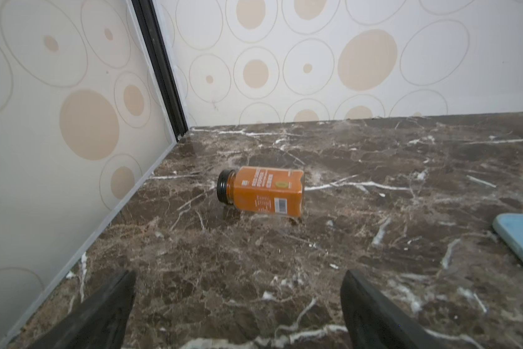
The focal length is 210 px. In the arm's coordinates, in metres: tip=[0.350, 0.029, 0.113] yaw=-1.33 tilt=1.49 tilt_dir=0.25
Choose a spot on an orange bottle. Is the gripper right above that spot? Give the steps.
Orange bottle: at (264, 190)
Going straight down, the gripper lands: below the image
Offset right in the image: about 0.026 m
Offset up in the image: about 0.138 m
Image right, in the arm's axes = (cos(yaw), sin(yaw)) = (cos(-1.33), sin(-1.33)) = (0.238, -0.971)
Image up, in the arm's axes = (-sin(yaw), cos(yaw)) = (0.971, 0.238)
Move = offset right * image right + offset up * image up = 0.026 * (0.238, -0.971) + 0.138 * (0.971, 0.238) = (0.140, 0.008) m
New position = tip + move = (0.350, 0.029) + (0.140, 0.008) = (0.490, 0.037) m
Length of the move = sqrt(0.140^2 + 0.008^2) = 0.140 m
Lined up (within 0.02 m)? 0.140 >= 0.02, so no
